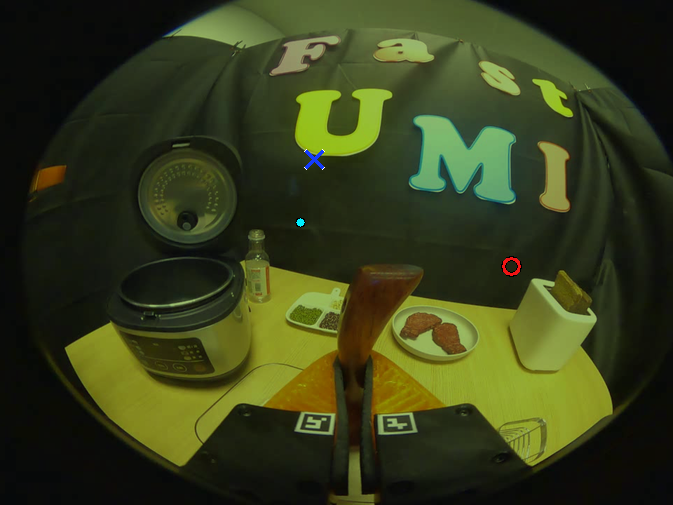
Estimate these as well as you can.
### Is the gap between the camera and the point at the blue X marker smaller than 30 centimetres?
no

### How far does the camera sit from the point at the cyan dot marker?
75.7 centimetres

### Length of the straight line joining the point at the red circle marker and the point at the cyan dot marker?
76.2 centimetres

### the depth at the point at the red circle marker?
61.1 centimetres

